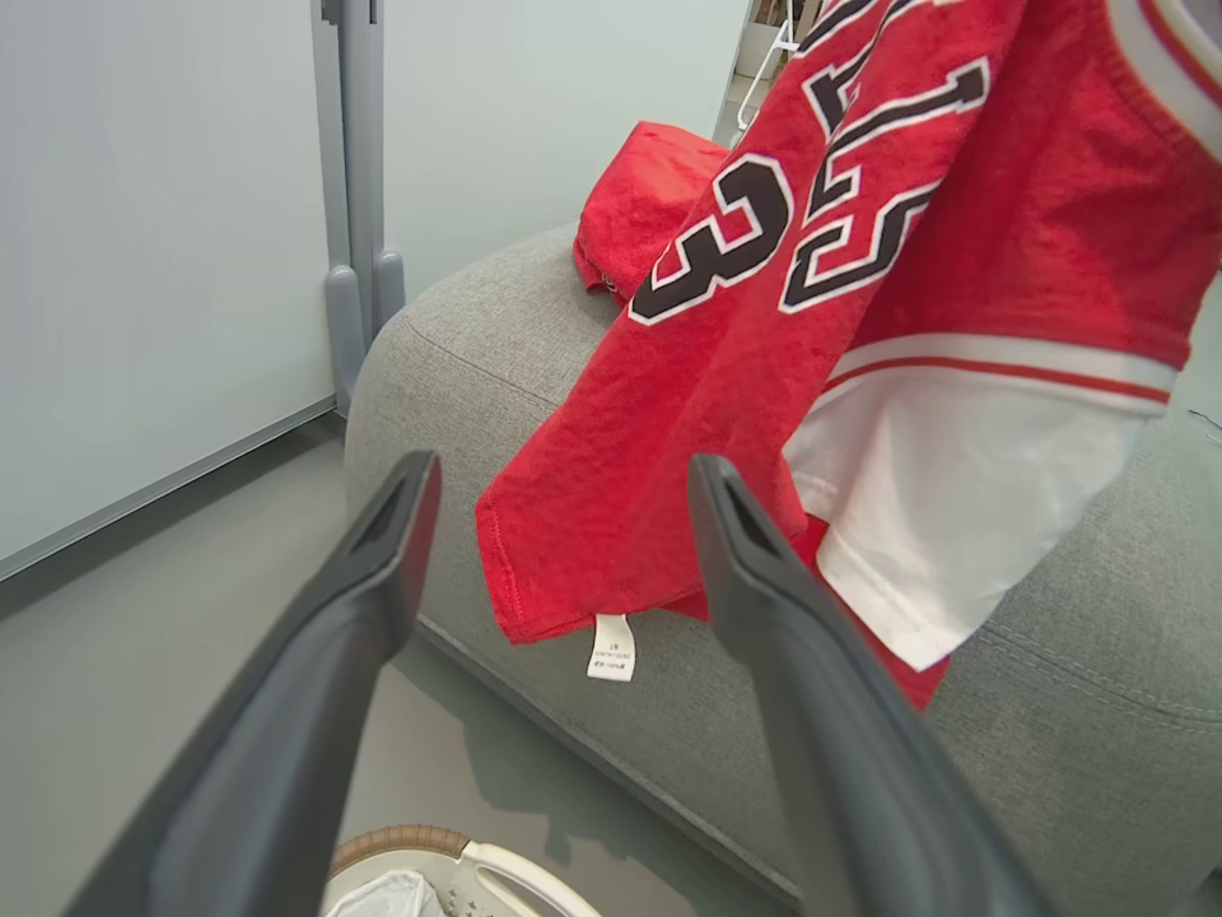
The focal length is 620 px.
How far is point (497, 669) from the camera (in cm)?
43.8
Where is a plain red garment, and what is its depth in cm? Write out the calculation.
Pixel: (898, 333)
Edges: (695, 203), (1100, 488)
Apparent size = sqrt((1100 - 695)**2 + (488 - 203)**2) = 495 px
Real size ~ 16.2 cm
Depth = focal length * real size / apparent size = 620 * 16.2 / 495 = 20.3 cm
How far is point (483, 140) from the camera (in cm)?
76.3
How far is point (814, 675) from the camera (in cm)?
6.7
